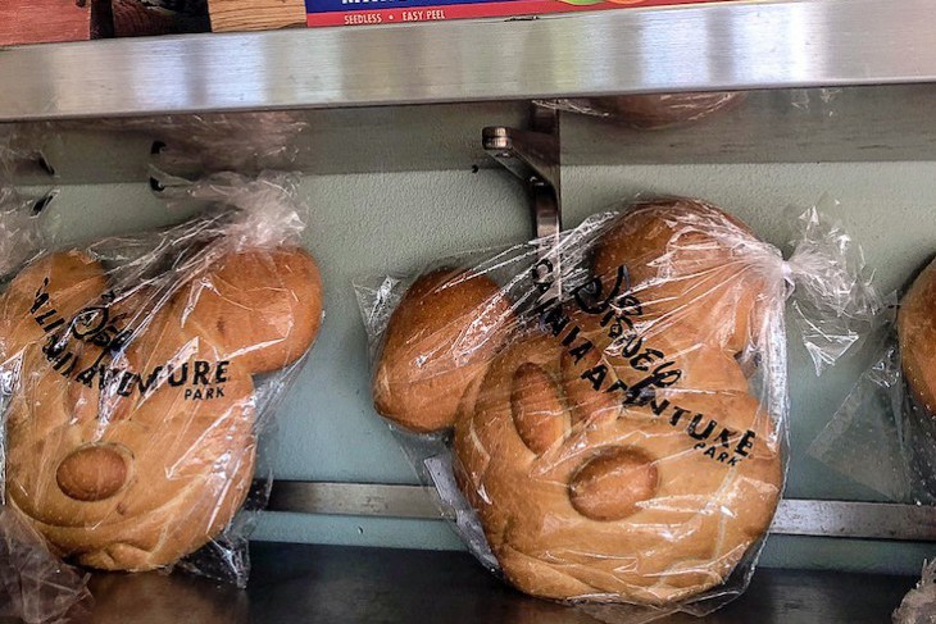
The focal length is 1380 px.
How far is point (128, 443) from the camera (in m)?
0.80
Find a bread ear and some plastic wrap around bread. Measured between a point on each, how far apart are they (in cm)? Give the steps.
Bread ear: at (439, 347), depth ~ 78.6 cm
Plastic wrap around bread: at (601, 399), depth ~ 74.1 cm
Difference across the image ~ 9.2 cm
Depth difference = 78.6 - 74.1 = 4.5 cm
Distance = sqrt(difference across the image**2 + depth difference**2) = sqrt(9.2**2 + 4.5**2) = 10.2 cm
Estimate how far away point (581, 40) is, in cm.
63.5
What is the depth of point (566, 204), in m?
0.86
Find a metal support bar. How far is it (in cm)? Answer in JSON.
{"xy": [534, 164], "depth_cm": 79.9}
